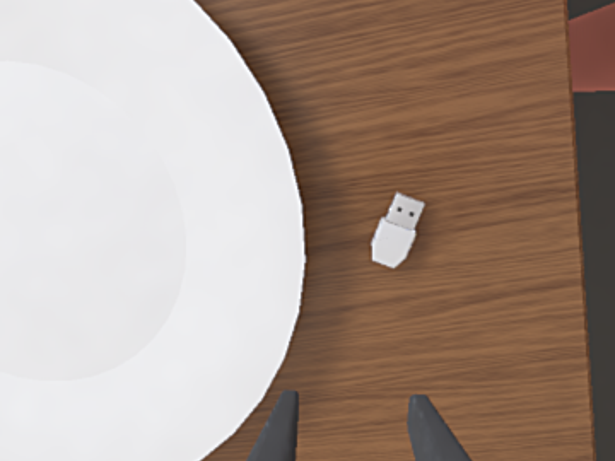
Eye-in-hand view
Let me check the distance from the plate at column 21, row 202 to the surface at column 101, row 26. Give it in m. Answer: Approx. 0.085 metres.
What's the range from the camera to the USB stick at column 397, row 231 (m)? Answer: Approx. 0.230 metres.
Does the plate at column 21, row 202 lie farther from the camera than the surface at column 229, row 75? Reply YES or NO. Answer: YES.
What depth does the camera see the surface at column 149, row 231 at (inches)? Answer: Approx. 9.7 inches.
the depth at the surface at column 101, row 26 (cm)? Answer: Approx. 22.1 centimetres.
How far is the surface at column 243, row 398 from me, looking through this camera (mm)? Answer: Approx. 241 millimetres.
